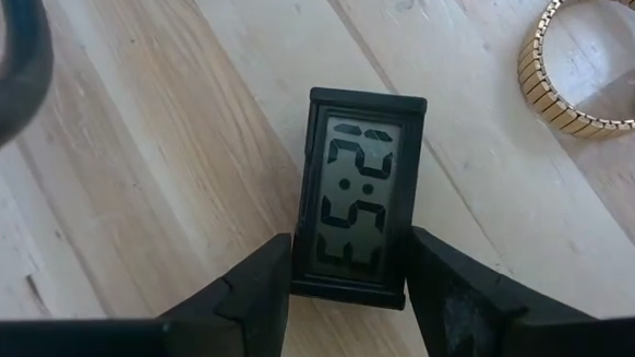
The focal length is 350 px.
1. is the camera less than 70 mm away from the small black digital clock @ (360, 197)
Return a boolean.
false
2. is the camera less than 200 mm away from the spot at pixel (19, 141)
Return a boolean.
true
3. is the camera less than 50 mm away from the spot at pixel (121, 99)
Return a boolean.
false
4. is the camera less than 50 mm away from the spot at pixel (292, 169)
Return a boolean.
false
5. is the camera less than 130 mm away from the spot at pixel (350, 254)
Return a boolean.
true
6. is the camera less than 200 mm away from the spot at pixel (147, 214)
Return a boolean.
true
